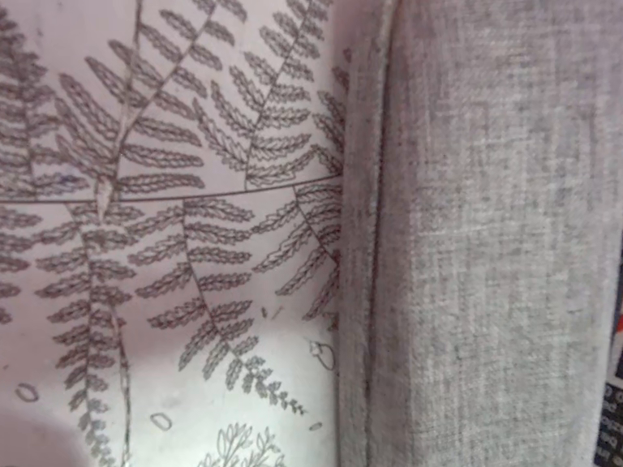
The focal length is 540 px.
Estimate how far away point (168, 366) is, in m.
0.106
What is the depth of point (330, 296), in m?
0.126
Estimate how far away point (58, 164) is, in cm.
8.9
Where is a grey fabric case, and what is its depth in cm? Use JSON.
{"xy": [491, 49], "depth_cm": 9.9}
